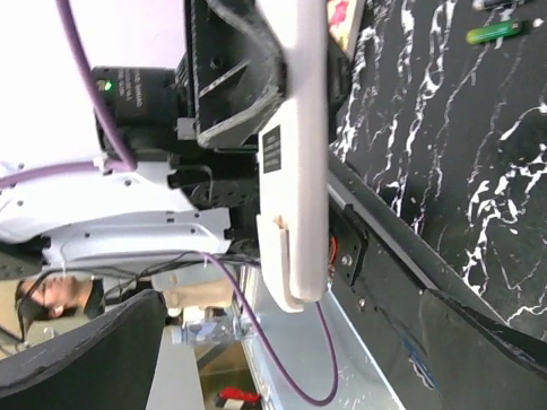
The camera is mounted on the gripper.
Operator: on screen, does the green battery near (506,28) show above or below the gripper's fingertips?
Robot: above
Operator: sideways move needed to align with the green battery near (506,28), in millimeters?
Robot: 148mm to the right
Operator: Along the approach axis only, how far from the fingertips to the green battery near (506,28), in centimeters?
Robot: roughly 22.9cm
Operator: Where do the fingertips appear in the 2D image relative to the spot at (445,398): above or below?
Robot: above
